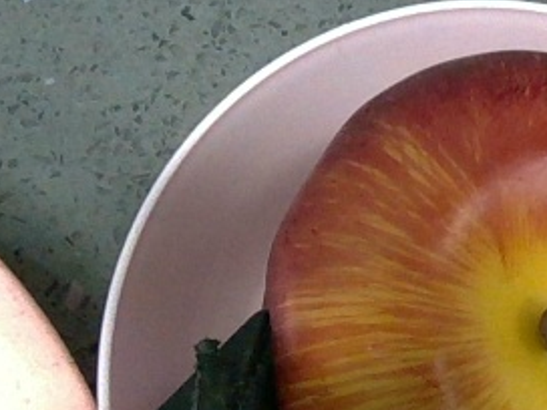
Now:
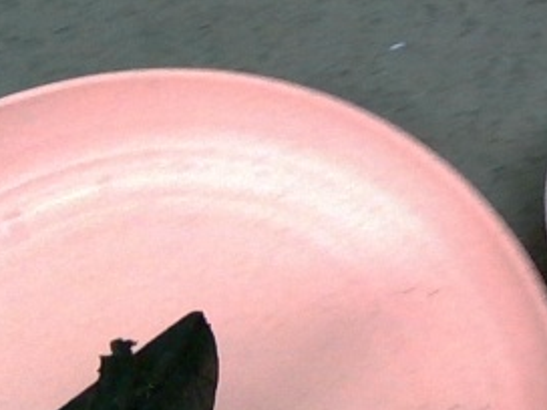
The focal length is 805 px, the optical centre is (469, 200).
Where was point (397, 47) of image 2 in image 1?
[25, 0]
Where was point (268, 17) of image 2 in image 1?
out of view
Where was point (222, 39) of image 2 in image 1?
out of view
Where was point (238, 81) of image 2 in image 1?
out of view
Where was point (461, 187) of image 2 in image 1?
out of view
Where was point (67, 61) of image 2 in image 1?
out of view
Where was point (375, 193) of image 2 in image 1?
out of view
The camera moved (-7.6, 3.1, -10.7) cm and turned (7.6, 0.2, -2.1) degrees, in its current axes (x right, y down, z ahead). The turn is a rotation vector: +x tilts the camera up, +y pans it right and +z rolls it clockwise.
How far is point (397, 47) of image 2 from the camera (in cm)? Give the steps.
Match in image 1: (25, 0)
Lens distortion: small
Corrected for the turn = (25, 0) rotated by (-7.6, -0.2, 2.1) degrees = (38, 94)
Shift in x = 38 − 397 = -359 px
Pixels from centre = 38 − 469 = -431 px
Depth = (focal length × move right − pixels from centre × move ahead) ÷ shift = (805 × (-7.6) − (-431) × (-10.7)) ÷ (-359) = (-6118 − 4611.7) ÷ (-359) = -10729.7 ÷ (-359) = 29.9 cm
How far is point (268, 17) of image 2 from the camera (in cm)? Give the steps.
Match in image 1: out of view, so can't triangulate
Depth ≈ 29.7 cm
